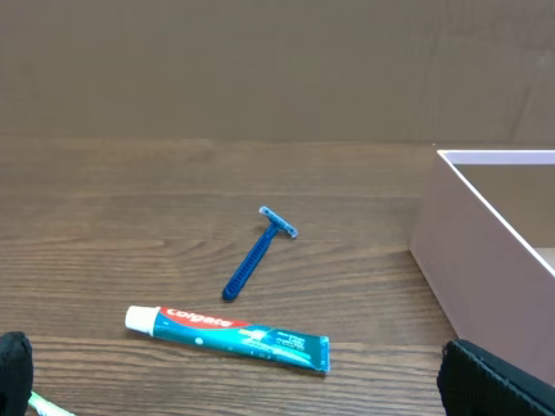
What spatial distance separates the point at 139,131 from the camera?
597mm

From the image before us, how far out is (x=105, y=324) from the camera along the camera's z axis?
0.998ft

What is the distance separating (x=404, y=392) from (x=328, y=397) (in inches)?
1.96

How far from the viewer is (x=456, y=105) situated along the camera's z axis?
603 mm

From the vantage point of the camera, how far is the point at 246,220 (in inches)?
17.04

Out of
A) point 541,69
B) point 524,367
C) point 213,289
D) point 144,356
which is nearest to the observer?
point 524,367

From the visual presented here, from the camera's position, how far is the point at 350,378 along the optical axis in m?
0.282

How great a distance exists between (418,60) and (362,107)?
90mm

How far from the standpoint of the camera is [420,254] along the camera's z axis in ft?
1.259

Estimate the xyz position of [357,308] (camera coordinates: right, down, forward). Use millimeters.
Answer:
(63, 80, 337)

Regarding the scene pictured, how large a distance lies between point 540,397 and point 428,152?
0.563 meters

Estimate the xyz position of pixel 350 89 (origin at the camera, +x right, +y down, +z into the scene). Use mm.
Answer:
(98, -162, 581)

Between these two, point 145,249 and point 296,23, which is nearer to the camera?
point 145,249

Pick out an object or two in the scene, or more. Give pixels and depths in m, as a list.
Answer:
- cardboard wall (238, 52): 0.544 m

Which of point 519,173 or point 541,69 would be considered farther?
point 541,69

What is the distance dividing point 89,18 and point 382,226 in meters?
0.439

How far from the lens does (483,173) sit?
366 millimetres

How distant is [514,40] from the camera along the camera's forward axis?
0.559 meters
